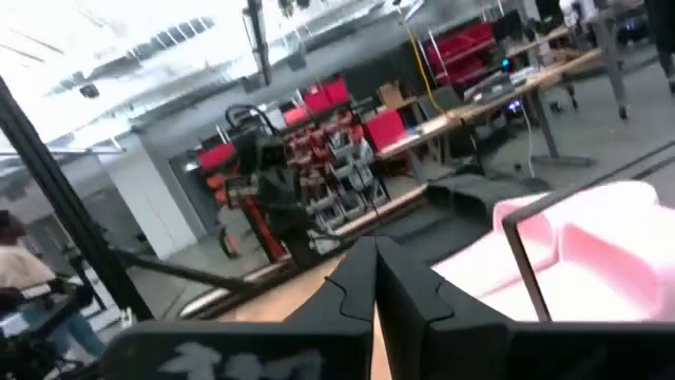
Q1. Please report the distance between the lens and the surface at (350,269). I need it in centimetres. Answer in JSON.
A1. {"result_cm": 7.9}

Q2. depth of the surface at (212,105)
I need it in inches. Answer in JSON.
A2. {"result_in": 185.5}

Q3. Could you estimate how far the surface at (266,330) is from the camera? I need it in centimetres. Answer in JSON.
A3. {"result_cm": 3.4}

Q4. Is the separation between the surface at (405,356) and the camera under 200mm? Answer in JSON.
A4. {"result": true}

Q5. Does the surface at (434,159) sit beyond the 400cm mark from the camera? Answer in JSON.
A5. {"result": false}

